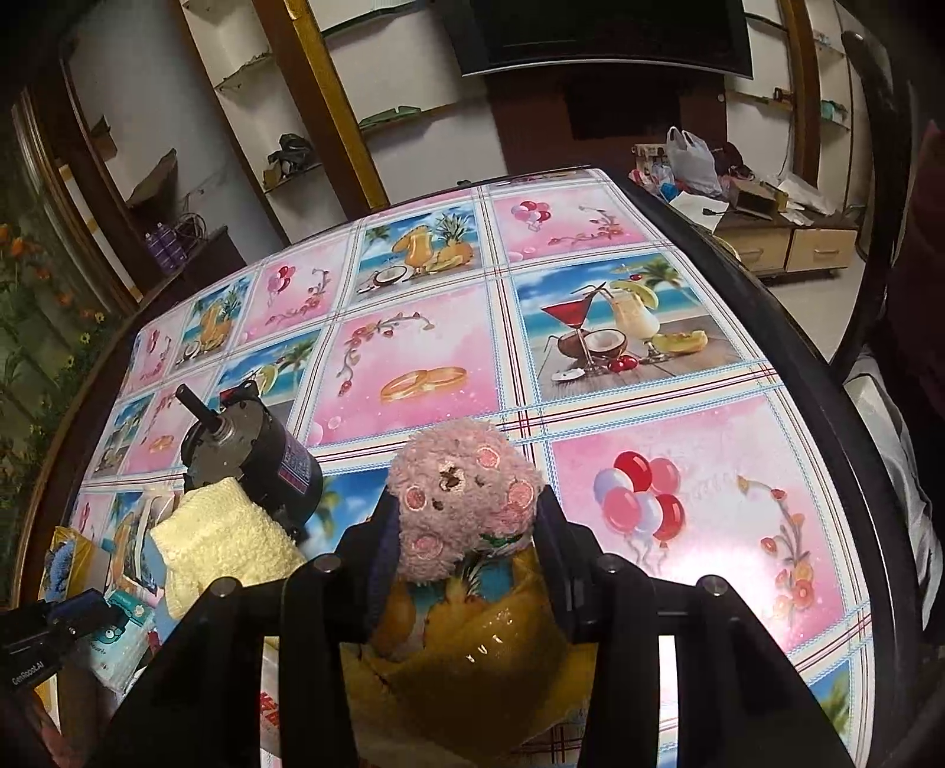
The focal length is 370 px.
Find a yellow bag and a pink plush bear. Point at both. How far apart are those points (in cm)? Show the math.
Yellow bag: pixel (473, 644), depth: about 9.7 cm
Pink plush bear: pixel (464, 503), depth: about 10.2 cm
Difference across the image: about 4.8 cm
Depth difference = 10.2 - 9.7 = 0.5 cm
Total distance = sqrt(difference across the image^2 + depth difference^2) = sqrt(4.8^2 + 0.5^2) = 4.8 cm
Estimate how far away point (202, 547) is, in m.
0.101
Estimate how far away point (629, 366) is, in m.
0.185
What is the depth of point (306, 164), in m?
1.039
